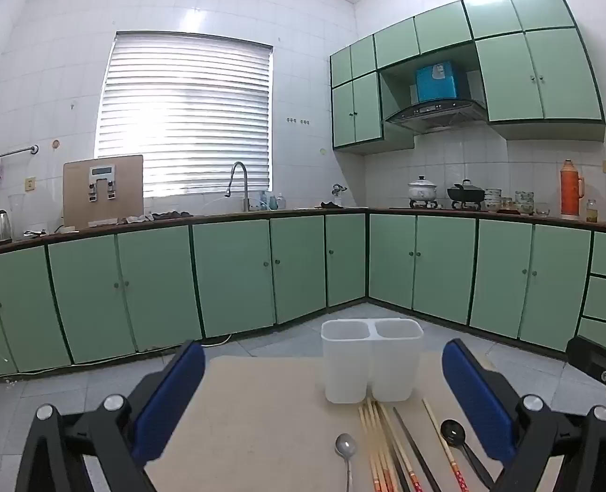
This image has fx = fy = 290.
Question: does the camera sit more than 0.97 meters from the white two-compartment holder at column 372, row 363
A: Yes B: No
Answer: B

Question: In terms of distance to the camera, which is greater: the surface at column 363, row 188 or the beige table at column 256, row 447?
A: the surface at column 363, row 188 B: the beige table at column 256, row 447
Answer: A

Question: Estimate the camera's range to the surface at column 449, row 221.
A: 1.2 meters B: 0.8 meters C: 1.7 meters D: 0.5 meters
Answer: C

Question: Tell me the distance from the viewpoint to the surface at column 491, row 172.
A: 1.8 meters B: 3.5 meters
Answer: A

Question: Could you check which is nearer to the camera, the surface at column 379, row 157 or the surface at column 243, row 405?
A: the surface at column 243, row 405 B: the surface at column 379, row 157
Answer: A

